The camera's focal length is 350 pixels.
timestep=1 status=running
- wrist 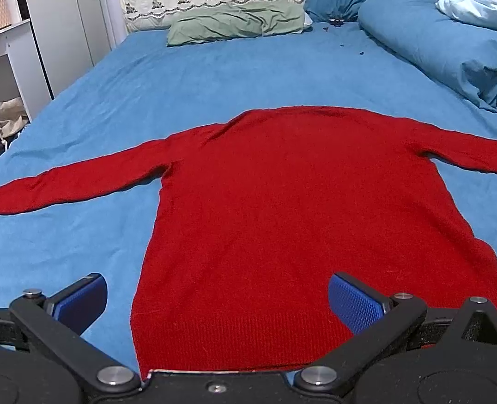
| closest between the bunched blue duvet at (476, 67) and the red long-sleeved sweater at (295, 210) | the red long-sleeved sweater |
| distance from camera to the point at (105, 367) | 6 centimetres |
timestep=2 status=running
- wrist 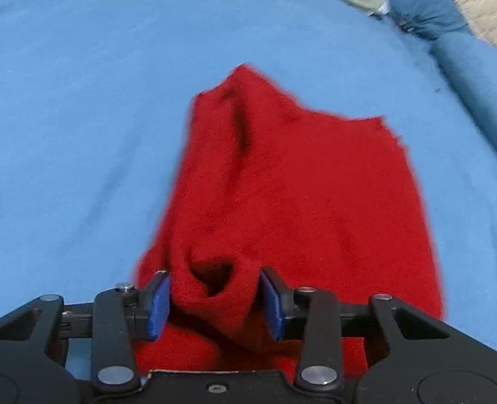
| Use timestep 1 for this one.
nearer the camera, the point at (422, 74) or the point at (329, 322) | the point at (329, 322) |
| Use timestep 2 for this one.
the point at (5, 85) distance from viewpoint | 20 centimetres |
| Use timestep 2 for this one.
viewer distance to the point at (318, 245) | 19 centimetres |
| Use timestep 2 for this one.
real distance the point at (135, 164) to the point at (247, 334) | 13 centimetres |
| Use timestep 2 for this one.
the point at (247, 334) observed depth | 14 centimetres |
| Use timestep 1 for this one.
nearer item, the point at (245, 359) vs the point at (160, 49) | the point at (245, 359) |
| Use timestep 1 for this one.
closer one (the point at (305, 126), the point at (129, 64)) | the point at (305, 126) |
